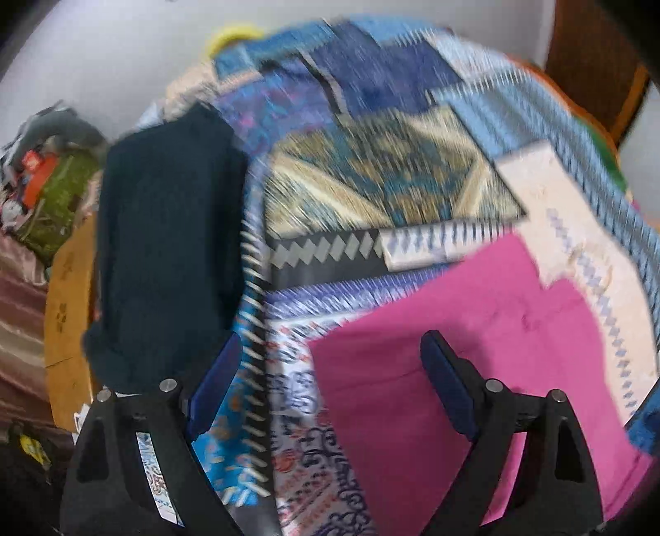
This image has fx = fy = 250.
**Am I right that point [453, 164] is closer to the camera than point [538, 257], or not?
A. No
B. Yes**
A.

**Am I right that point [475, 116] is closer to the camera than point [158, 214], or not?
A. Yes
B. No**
B.

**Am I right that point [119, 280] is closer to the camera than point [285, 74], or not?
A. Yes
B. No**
A.

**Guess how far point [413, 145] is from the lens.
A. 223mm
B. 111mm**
A.

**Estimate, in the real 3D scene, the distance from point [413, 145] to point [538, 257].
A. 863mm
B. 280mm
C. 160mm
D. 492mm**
C.

